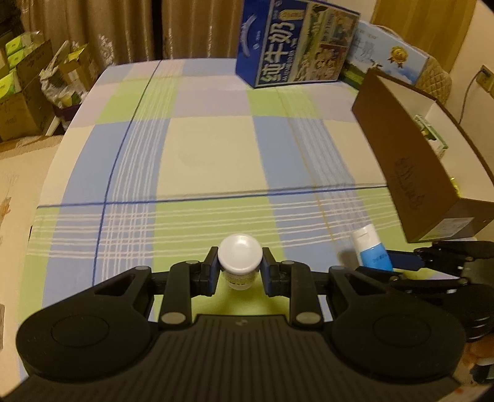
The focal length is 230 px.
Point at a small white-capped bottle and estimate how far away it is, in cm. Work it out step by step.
Location: (240, 257)
Opposite edges: (217, 254), (259, 268)
Size in pixels = sqrt((259 - 217)^2 + (268 - 254)^2) = 44 px
Physical size: about 2.5 cm
Distance from the camera = focal length * physical size / size in pixels = 230 * 2.5 / 44 = 13.1 cm
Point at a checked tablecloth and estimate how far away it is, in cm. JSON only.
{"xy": [198, 148], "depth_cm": 33.7}
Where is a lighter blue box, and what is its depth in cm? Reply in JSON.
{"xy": [389, 56], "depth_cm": 42.1}
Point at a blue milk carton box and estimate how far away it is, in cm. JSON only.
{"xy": [293, 46], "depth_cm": 40.7}
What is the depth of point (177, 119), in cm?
37.4
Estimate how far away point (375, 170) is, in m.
0.361
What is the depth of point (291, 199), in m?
0.303
